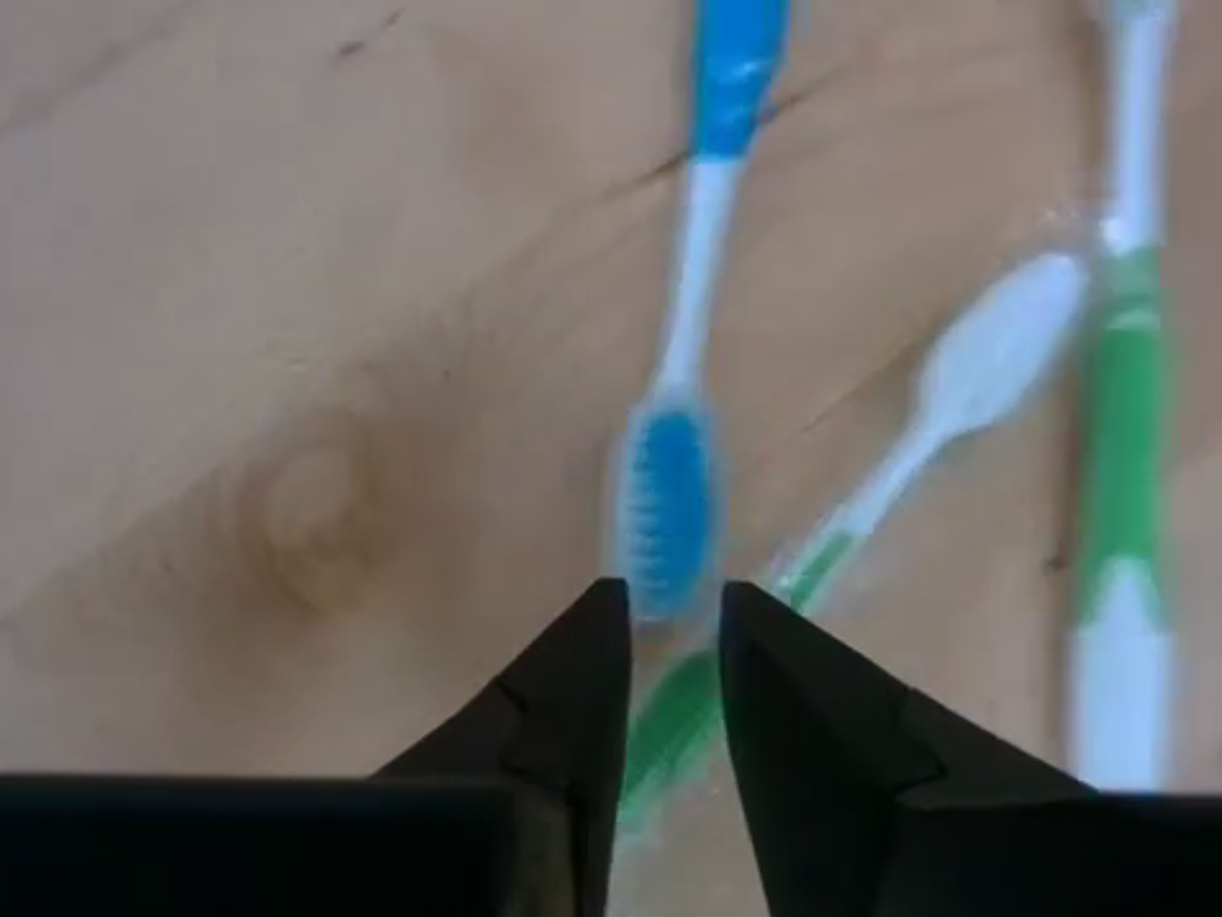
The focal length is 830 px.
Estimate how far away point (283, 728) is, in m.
0.115
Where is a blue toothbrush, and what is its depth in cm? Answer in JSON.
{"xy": [668, 499], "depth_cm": 12.3}
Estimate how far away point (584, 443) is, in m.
0.122
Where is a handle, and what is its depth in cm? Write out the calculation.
Position in the image: (730, 78)
Endpoints: (694, 79), (771, 79)
Span in the image = 771 - 694 = 77 px
Physical span ≈ 1.2 cm
Depth = focal length * physical span / span in the image = 830 * 1.2 / 77 = 12.9 cm
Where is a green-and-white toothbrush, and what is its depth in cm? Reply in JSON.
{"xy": [1125, 630], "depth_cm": 14.3}
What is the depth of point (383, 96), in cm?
11.2
